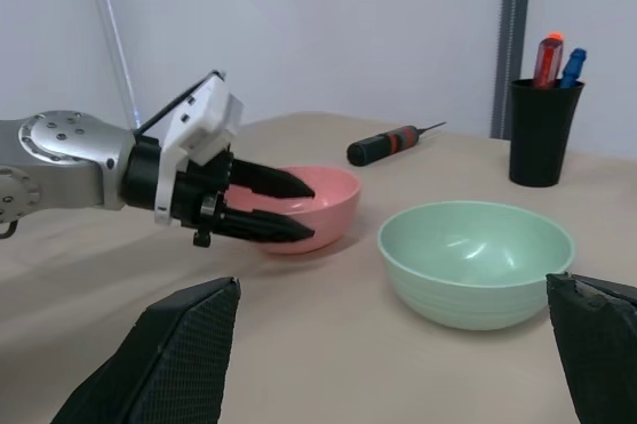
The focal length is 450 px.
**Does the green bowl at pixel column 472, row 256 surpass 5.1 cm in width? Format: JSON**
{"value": true}

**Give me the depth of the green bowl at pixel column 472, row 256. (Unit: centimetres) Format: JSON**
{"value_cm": 35.0}

